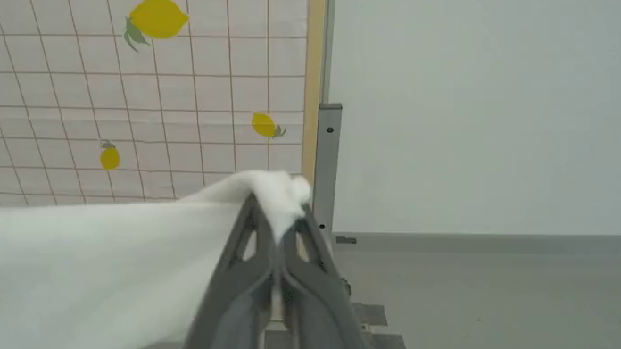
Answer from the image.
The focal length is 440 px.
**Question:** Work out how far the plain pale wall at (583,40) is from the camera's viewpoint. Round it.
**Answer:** 30 inches from the camera.

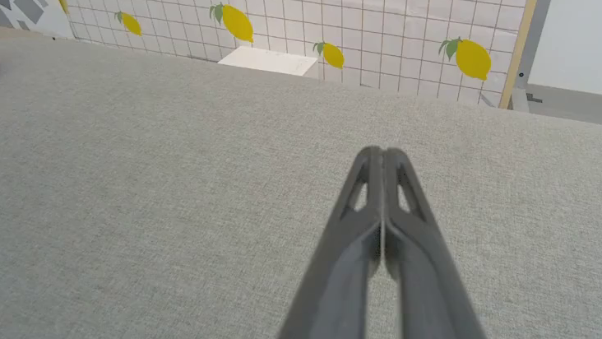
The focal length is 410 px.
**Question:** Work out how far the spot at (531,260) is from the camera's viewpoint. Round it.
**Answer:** 10 inches from the camera.

